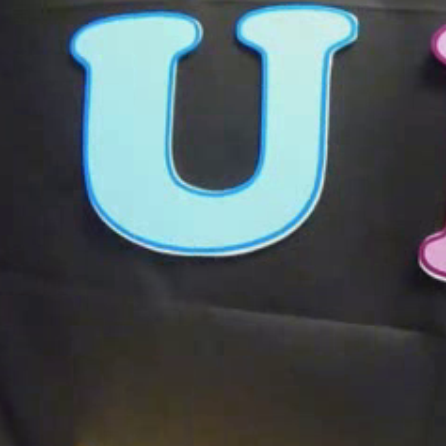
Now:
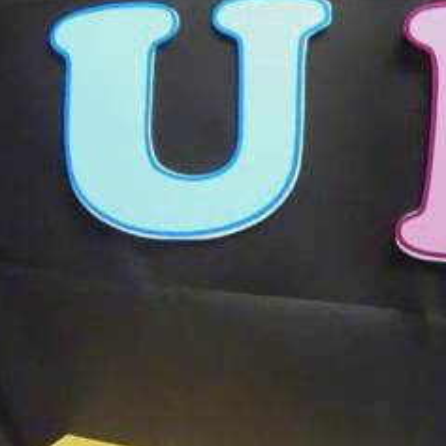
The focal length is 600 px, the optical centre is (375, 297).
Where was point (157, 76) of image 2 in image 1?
[179, 88]
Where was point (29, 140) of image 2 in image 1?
[47, 149]
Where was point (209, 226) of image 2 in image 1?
[229, 243]
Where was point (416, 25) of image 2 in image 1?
[444, 42]
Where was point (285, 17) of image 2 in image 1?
[311, 31]
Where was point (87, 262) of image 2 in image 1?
[104, 276]
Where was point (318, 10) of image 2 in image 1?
[345, 24]
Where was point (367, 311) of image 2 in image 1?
[387, 332]
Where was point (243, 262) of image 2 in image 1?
[263, 280]
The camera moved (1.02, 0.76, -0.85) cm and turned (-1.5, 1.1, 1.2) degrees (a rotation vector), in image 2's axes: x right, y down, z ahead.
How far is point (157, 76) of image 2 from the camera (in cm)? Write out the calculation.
Same point in image 1: (179, 88)
Lens distortion: too large to triangulate
Estimated depth ≈ 59.4 cm
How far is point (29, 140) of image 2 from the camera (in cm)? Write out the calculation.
Same point in image 1: (47, 149)
Lens distortion: too large to triangulate
Estimated depth ≈ 63.8 cm
